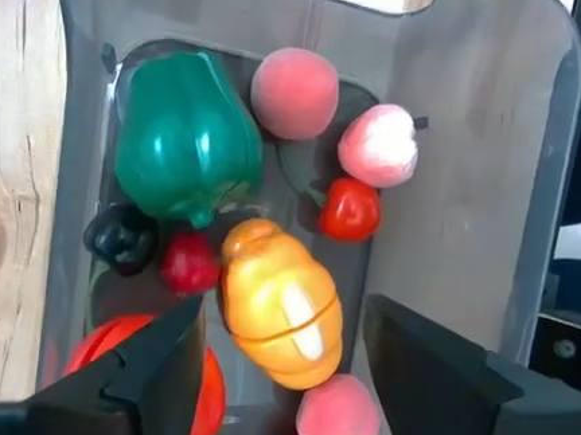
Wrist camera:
Centered and lined up on top of the red strawberry at (350,208), would the green pepper at (186,136) extend past both ends of it? Answer in JSON.
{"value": "yes"}
Treating the image as a 2D array with row 0 at the bottom, is the pink apple in a higher-numbered row than the red tomato at (209,410)? Answer in JSON.
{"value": "yes"}
If this photo were rotated 180 degrees, would the green pepper at (186,136) end up right of centre? Answer in JSON.
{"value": "yes"}
To bring the green pepper at (186,136) toward the red strawberry at (350,208), should the gripper drag it rightward in the image? Answer in JSON.
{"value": "yes"}
Which way would a fan aimed from the red tomato at (209,410) at the red strawberry at (350,208) push the air, right or left as seen by the camera? Answer in JSON.
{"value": "right"}
Suppose a straight sweep across the picture passes the pink apple and then the red tomato at (209,410). Does it end on the right or left side? Answer in JSON.
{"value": "left"}
